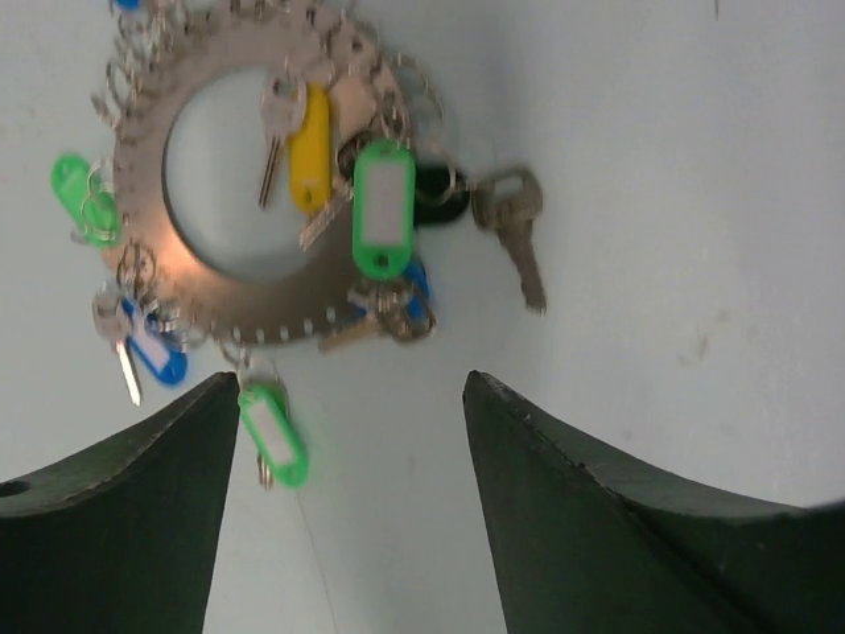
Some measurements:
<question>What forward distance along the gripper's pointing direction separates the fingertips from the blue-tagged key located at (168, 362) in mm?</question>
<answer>about 74 millimetres</answer>
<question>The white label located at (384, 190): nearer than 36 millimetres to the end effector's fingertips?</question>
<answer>nope</answer>
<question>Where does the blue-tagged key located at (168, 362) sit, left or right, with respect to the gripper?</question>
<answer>left</answer>
